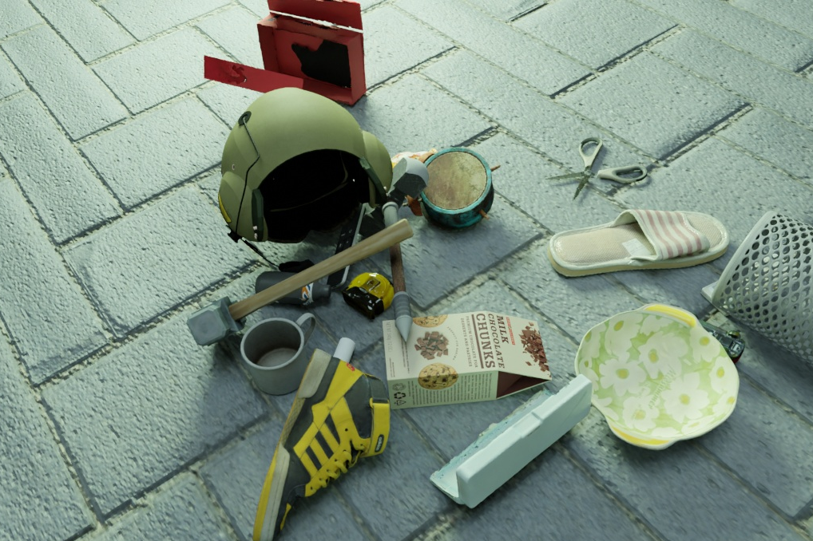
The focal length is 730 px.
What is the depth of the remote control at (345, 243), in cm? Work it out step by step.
Edges: (360, 203), (335, 288)
Physical size across the line of sight ≈ 13.5 cm
Size in pixels = √((360 − 335)² + (288 − 203)²) = 89 px
Depth = focal length × physical size / size in pixels = 730 × 13.5 / 89 = 110.7 cm
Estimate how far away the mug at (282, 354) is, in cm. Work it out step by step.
Edges: (277, 317), (277, 395)
Physical size across the line of sight ≈ 10.5 cm
Size in pixels = 395 − 317 = 78 px
Depth = focal length × physical size / size in pixels = 730 × 10.5 / 78 = 98.3 cm
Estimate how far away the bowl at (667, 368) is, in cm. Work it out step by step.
Edges: (626, 311), (692, 438)
Physical size across the line of sight ≈ 17.9 cm
Size in pixels = √((692 − 626)² + (438 − 311)²) = 143 px
Depth = focal length × physical size / size in pixels = 730 × 17.9 / 143 = 91.4 cm
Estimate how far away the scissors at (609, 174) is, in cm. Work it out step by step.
Edges: (583, 139), (641, 181)
Physical size across the line of sight ≈ 11.9 cm
Size in pixels = √((641 − 583)² + (181 − 139)²) = 72 px
Depth = focal length × physical size / size in pixels = 730 × 11.9 / 72 = 120.7 cm
